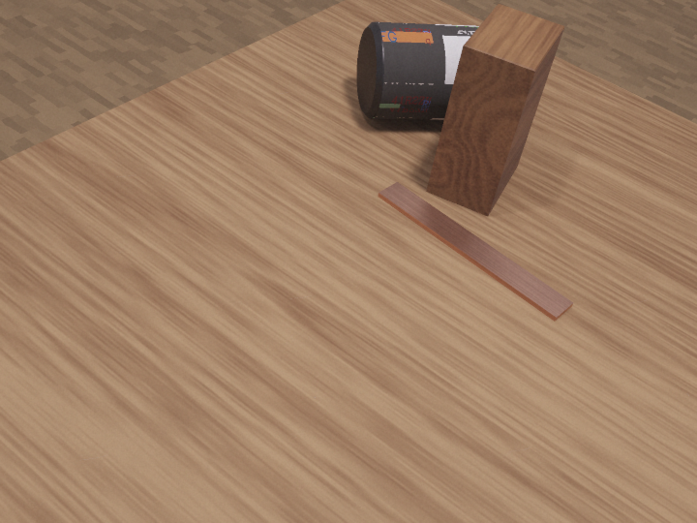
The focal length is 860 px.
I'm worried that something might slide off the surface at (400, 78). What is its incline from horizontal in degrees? 67 degrees
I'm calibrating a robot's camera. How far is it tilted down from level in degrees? 43 degrees
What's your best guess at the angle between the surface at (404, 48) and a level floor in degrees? 32 degrees
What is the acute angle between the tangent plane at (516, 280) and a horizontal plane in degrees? 0 degrees
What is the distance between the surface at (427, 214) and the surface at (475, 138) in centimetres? 6.3 centimetres
